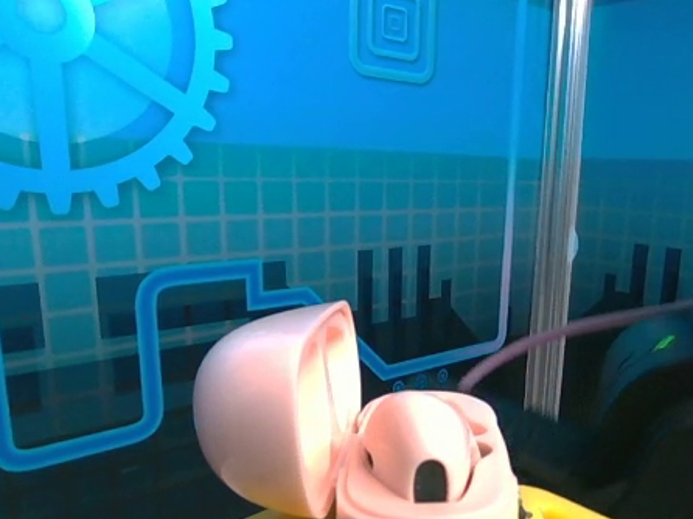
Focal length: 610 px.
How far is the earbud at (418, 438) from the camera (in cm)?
6.7
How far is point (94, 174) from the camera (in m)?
0.477
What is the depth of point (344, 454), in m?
0.070
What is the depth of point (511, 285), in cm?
84.2
